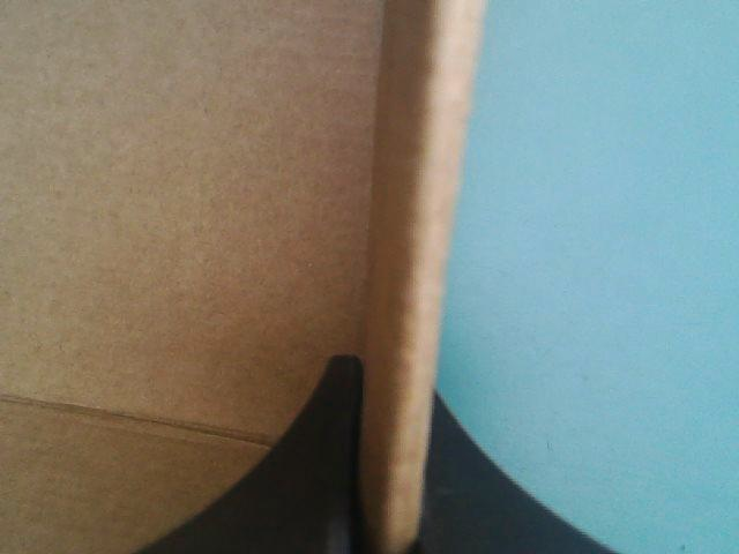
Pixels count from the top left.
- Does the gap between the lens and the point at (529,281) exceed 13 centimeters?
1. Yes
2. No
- 1
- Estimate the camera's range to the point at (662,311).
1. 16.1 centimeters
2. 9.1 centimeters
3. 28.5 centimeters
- 3
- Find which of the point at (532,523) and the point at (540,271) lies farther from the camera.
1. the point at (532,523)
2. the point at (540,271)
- 2
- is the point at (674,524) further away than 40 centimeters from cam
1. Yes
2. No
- 2
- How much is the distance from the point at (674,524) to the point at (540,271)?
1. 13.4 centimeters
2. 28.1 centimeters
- 1
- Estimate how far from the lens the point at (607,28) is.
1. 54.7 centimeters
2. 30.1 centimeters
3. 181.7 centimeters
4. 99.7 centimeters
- 2
